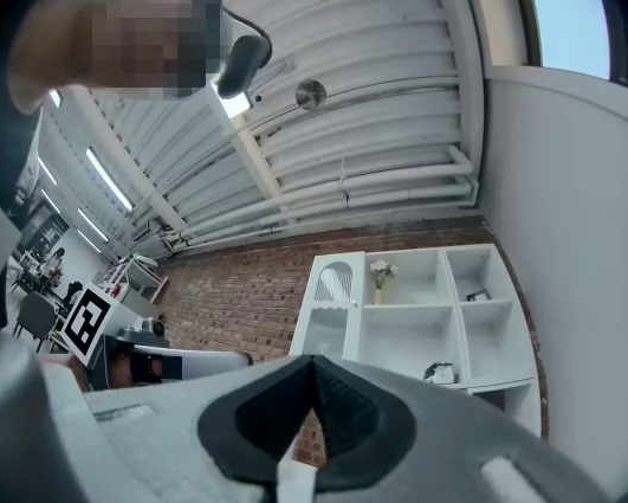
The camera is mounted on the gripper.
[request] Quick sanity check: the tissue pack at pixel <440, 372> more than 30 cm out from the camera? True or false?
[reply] True
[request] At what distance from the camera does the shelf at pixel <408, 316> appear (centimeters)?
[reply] 77.6 cm
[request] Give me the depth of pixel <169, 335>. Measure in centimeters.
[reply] 165.8 cm
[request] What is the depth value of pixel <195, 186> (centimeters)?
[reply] 231.2 cm
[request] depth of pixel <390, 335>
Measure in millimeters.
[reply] 876 mm
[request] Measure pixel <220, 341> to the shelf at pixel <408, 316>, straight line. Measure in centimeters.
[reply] 150.1 cm
